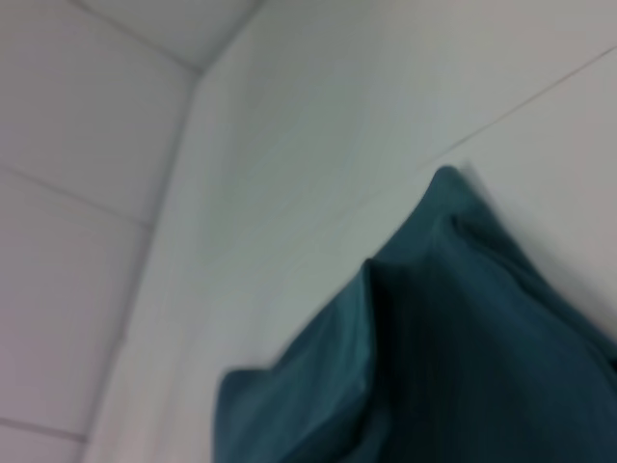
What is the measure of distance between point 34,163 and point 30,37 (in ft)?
0.825

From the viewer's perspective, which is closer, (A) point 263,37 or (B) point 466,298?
(B) point 466,298

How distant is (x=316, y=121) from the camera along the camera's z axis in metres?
0.688

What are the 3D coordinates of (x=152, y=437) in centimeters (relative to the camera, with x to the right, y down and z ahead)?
(-19.4, 24.4, 70.5)

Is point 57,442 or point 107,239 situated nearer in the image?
point 57,442

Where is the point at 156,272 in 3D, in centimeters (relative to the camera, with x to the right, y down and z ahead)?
(-26.6, 6.6, 98.5)

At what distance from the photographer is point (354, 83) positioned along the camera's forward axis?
64.3cm

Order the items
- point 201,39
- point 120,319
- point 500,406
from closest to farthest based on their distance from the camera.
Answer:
point 500,406
point 120,319
point 201,39

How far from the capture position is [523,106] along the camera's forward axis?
402mm

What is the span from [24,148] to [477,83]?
83.7 centimetres

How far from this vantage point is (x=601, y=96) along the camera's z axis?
1.142ft

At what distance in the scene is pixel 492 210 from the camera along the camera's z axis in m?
0.383

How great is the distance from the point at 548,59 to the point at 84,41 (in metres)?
0.985

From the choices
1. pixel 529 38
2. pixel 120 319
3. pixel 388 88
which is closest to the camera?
pixel 529 38

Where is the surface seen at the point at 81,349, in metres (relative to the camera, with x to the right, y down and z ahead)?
(-0.374, 0.186, 0.945)

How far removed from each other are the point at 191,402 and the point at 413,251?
0.351m

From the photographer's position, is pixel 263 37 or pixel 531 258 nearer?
pixel 531 258

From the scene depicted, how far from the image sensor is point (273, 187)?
0.714 metres

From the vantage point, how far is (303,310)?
531 mm

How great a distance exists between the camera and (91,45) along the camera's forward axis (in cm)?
114.3

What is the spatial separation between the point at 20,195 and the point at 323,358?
0.739 metres

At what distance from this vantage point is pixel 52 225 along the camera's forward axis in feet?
3.265

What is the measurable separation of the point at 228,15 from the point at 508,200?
0.879m
